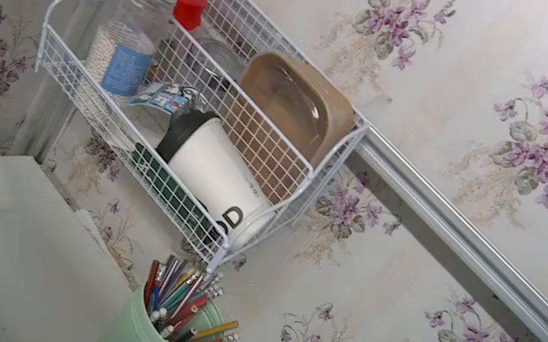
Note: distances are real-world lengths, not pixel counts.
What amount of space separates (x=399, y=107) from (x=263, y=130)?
178mm

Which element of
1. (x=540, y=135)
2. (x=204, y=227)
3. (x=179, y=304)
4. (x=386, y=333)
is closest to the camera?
(x=204, y=227)

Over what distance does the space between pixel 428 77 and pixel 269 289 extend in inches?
12.42

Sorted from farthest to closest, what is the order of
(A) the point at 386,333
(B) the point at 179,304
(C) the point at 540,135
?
1. (A) the point at 386,333
2. (C) the point at 540,135
3. (B) the point at 179,304

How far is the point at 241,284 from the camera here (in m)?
0.63

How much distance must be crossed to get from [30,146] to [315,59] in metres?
0.49

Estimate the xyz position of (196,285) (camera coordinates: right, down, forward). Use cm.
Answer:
(-8.5, 11.9, 47.1)

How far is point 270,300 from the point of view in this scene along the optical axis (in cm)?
61.2

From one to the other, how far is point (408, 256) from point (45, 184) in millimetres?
542

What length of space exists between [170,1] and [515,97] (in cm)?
36.8

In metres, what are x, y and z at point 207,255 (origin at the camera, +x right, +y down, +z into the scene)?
(-0.068, 0.081, 0.438)

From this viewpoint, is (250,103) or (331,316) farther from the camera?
(331,316)

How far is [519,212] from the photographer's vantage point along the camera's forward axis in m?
0.51

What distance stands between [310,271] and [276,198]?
0.522 feet

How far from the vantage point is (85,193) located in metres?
0.72

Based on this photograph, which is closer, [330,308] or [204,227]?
[204,227]

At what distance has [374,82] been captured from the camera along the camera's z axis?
566mm

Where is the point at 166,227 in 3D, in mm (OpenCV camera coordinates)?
(-166, 83, 671)

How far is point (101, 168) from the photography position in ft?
2.33

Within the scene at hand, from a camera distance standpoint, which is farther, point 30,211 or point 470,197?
point 30,211

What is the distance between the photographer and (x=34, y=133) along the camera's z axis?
72.3 cm

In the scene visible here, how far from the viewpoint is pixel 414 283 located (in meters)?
0.55

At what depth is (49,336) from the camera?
48.0cm
